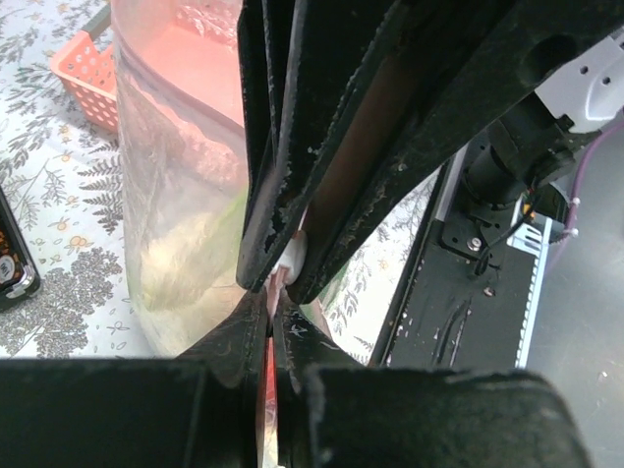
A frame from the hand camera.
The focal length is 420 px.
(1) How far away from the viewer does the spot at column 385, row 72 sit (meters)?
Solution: around 0.088 m
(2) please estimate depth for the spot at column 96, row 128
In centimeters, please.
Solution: around 48.6 cm
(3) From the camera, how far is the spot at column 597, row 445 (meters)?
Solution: around 0.414 m
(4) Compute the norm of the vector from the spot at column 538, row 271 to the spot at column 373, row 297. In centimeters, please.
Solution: around 19.0 cm
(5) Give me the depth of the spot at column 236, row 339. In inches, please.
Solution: around 3.6 in
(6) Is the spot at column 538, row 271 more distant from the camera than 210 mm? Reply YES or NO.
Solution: YES
